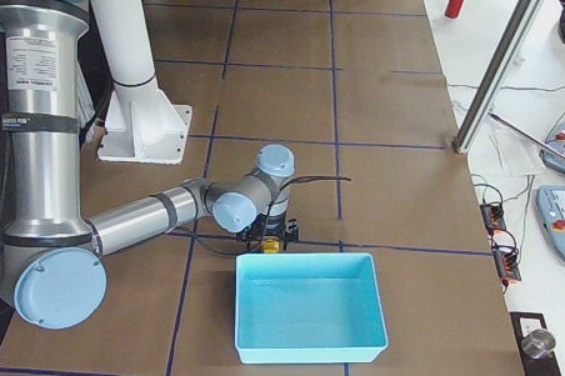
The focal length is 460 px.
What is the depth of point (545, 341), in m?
1.093
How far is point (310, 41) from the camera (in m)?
1.794
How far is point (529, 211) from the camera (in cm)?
144.2
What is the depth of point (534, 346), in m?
1.081
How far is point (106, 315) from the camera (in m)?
1.117
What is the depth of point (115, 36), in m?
1.159
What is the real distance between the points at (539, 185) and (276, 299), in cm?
99.3
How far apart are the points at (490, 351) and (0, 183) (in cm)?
104.0
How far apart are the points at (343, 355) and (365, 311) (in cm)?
14.8
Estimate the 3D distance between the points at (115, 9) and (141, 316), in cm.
73.7
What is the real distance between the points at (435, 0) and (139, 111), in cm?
166.1
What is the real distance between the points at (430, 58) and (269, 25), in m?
0.644
